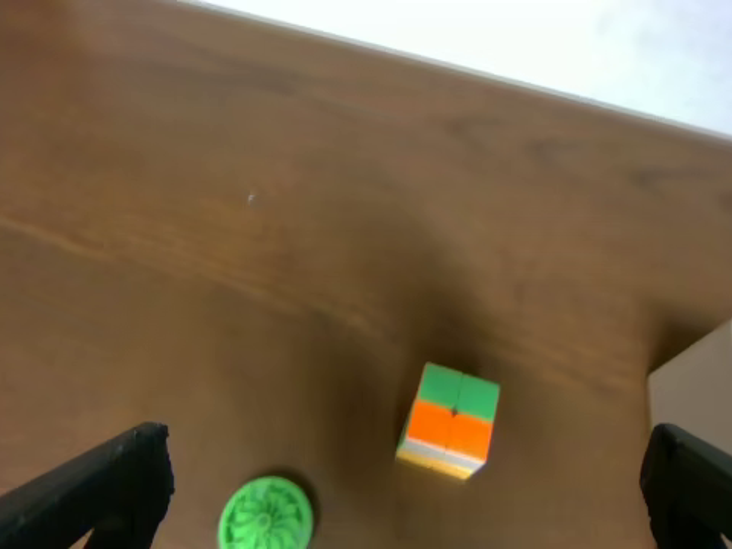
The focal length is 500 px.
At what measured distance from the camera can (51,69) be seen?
1.676ft

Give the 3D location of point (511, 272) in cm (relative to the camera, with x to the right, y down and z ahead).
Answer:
(12.3, -0.2, 41.2)

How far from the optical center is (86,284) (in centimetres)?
38.3

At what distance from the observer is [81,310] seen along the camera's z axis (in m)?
0.372

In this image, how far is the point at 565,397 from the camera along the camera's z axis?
14.00 inches

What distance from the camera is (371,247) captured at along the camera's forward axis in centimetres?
41.7

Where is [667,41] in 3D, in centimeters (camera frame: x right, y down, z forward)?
(29.0, -22.4, 45.4)

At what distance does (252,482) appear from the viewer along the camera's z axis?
11.60 inches

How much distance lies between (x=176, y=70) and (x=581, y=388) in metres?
0.491

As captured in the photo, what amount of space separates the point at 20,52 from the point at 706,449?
2.142 feet

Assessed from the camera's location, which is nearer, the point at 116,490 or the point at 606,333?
the point at 116,490

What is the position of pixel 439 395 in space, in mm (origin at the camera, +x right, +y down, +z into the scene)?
(45, 74, 299)

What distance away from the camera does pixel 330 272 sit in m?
0.401

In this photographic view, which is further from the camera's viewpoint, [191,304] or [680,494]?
[191,304]

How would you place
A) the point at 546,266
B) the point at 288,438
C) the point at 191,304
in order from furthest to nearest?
the point at 546,266, the point at 191,304, the point at 288,438

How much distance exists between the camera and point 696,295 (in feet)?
1.347

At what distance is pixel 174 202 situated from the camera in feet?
1.411

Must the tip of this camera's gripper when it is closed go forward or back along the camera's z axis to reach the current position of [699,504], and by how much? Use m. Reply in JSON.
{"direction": "back", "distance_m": 0.018}

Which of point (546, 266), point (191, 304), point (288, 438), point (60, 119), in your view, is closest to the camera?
point (288, 438)

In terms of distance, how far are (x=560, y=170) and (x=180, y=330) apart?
374 mm

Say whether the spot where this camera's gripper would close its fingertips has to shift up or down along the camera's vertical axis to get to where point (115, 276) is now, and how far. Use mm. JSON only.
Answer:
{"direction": "up", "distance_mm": 32}

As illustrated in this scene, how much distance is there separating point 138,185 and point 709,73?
553 mm

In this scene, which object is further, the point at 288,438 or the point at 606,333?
the point at 606,333

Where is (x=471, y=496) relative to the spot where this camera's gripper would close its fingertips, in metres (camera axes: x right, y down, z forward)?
(0.063, 0.111, 0.222)

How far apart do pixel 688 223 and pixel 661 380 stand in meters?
0.192

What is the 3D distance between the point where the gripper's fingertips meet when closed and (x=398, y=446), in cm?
24.5
